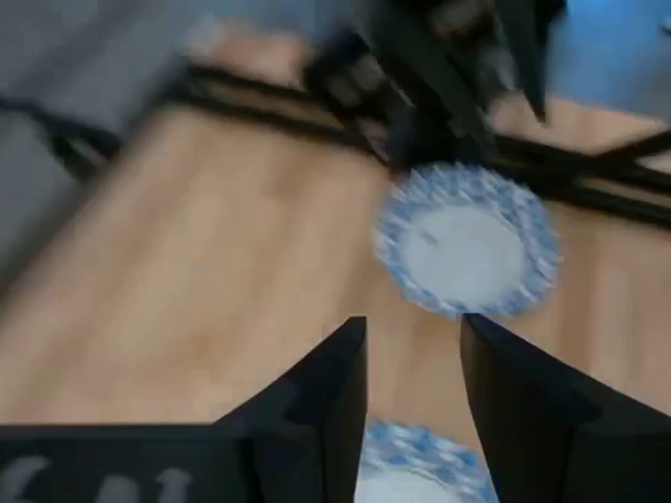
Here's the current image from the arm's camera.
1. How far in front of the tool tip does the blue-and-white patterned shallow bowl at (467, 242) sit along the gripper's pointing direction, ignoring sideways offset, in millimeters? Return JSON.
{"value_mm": 382}
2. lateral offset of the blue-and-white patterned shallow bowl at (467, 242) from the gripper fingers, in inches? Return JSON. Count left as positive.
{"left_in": -3.8}
